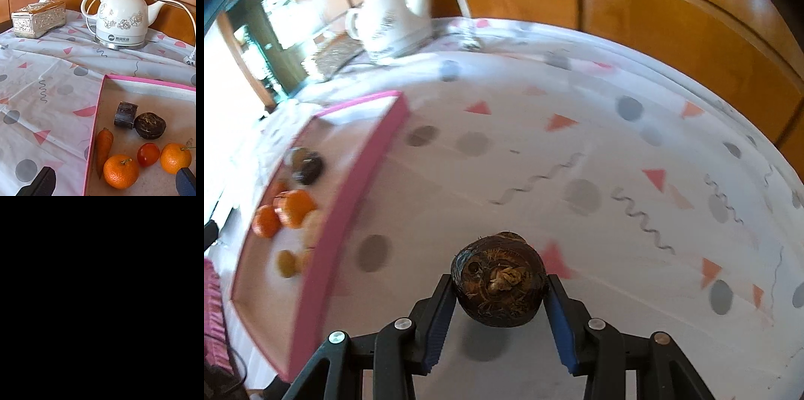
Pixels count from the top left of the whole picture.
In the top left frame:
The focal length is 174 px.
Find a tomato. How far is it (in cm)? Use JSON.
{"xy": [148, 154], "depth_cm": 20.4}
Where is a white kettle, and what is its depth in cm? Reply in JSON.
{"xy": [121, 17], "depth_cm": 38.8}
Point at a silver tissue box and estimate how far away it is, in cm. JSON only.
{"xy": [37, 18], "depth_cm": 43.6}
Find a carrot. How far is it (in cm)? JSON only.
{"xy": [102, 146], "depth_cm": 21.2}
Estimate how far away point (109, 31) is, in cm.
42.2
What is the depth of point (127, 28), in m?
0.406
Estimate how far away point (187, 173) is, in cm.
9.7
